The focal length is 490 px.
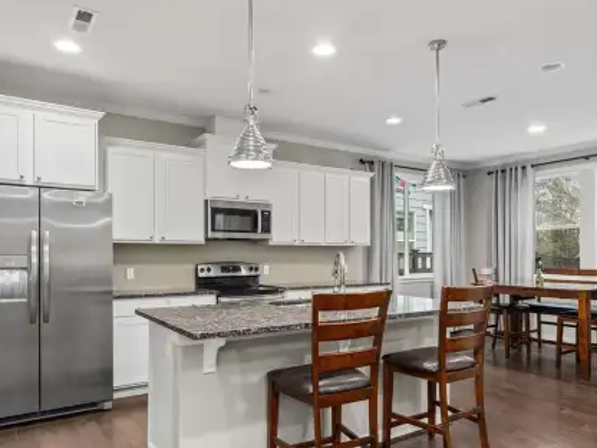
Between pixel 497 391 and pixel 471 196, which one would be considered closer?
pixel 497 391

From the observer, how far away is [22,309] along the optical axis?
3.63 meters

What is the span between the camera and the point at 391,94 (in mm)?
4455

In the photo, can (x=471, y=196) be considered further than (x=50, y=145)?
Yes

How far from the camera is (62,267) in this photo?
381cm

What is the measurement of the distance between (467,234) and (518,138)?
2.18m

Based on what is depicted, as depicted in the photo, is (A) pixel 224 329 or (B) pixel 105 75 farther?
(B) pixel 105 75

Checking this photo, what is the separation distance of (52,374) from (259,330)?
2297 mm

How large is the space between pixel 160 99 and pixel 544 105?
144 inches

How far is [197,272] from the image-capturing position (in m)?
5.17

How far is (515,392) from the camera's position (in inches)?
167

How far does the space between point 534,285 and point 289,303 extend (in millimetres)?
4014

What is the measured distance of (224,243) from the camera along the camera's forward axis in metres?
5.43

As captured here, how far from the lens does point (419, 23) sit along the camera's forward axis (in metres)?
3.10

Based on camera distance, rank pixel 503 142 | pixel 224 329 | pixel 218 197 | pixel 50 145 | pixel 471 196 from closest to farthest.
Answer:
pixel 224 329
pixel 50 145
pixel 218 197
pixel 503 142
pixel 471 196

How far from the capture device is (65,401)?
3.74 m

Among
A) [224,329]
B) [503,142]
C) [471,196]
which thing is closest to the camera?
[224,329]

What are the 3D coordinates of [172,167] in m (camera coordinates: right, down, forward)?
(-1.21, -0.54, 4.85)

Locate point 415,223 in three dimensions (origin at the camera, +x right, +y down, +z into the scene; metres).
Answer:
(1.76, -0.01, 7.37)

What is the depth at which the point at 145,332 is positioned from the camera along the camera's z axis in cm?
437

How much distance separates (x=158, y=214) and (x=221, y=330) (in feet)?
9.13

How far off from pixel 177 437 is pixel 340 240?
12.7 ft

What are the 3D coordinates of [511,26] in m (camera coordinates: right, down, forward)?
(1.34, -1.24, 3.12)
